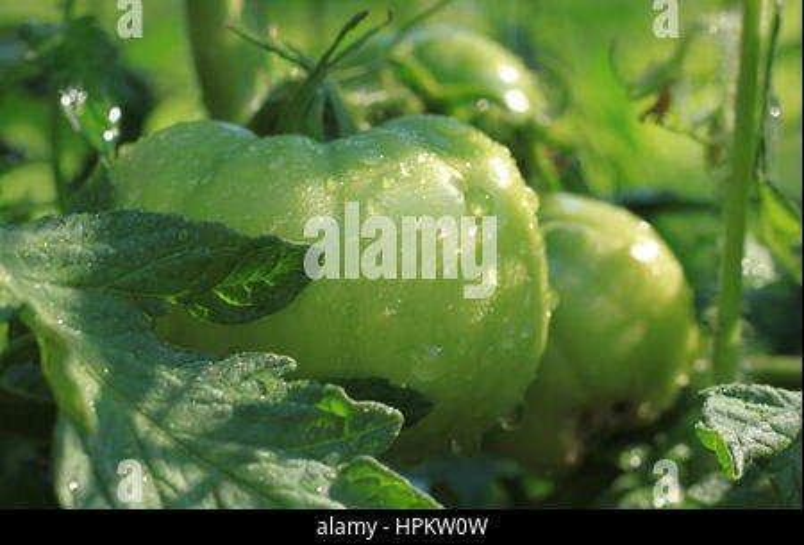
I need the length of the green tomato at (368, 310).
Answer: 0.090m
